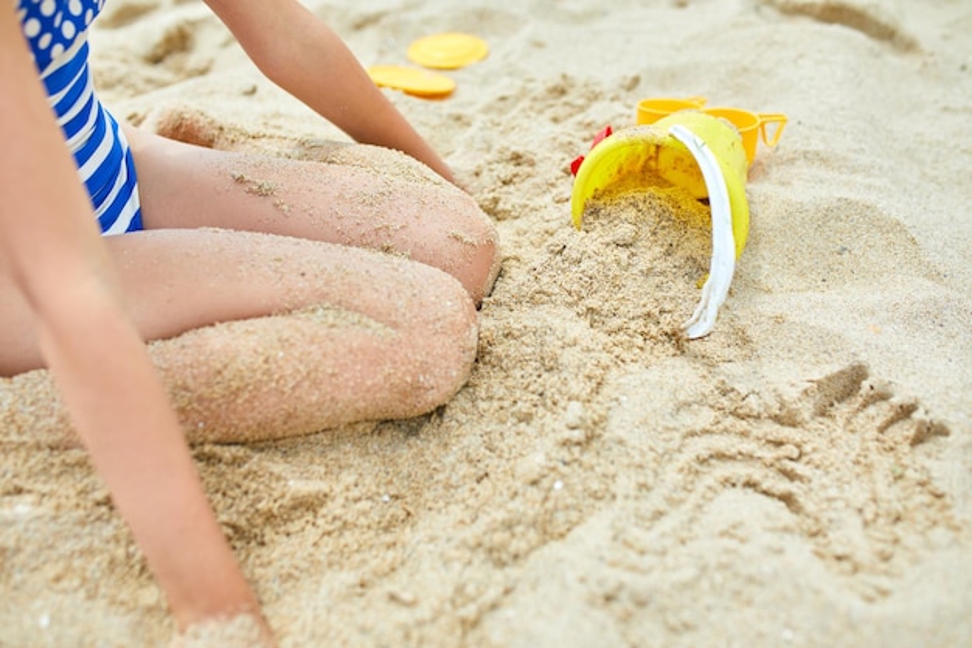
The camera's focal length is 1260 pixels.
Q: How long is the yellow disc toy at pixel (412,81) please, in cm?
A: Somewhere around 8.5 centimeters.
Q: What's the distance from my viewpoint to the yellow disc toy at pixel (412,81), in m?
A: It's roughly 1.230 meters from the lens.
